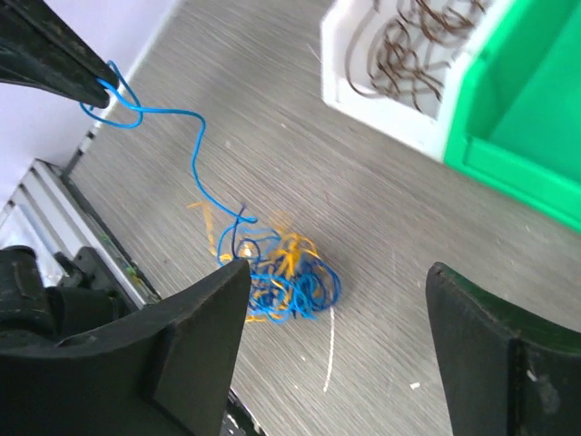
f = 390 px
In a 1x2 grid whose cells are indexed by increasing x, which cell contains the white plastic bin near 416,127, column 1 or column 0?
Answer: column 1
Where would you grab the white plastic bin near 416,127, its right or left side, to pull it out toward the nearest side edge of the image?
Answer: right
